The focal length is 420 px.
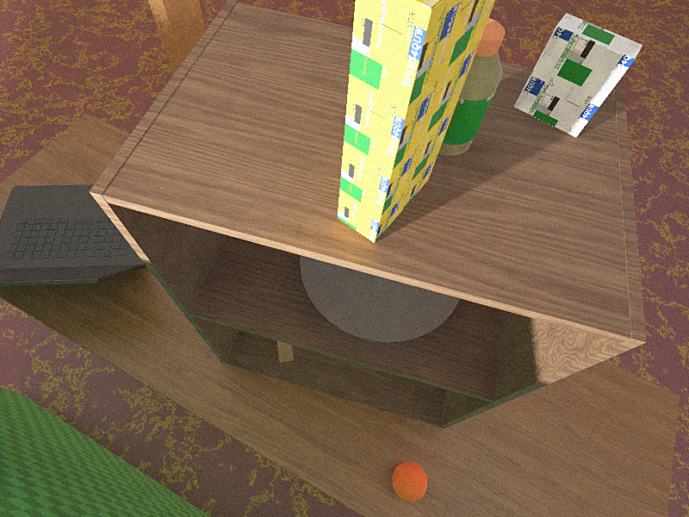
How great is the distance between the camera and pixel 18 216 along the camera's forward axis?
99.7 centimetres

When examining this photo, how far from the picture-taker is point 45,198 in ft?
3.37

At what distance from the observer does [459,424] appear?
84.5 cm

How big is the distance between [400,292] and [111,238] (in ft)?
2.40

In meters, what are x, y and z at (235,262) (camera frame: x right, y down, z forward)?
(-0.172, 0.006, 0.657)

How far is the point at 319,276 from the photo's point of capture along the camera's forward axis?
0.64 m

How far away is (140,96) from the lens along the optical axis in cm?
216.4

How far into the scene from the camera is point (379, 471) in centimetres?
79.5

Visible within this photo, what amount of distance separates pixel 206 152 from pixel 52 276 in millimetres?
594

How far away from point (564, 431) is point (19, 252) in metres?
1.26

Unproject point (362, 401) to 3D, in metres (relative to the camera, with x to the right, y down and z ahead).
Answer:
(0.036, 0.291, 0.843)

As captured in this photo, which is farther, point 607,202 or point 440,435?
point 440,435

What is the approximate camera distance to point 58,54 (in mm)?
2278

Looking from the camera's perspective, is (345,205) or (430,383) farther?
(430,383)

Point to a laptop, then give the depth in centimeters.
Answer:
(60, 239), 97.4 centimeters

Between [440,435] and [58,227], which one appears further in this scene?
[58,227]

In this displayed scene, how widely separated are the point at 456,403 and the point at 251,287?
1.417 ft

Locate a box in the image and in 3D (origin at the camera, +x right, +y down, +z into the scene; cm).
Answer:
[575, 74], at (21.6, -17.2, 38.8)

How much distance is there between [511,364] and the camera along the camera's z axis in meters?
0.56
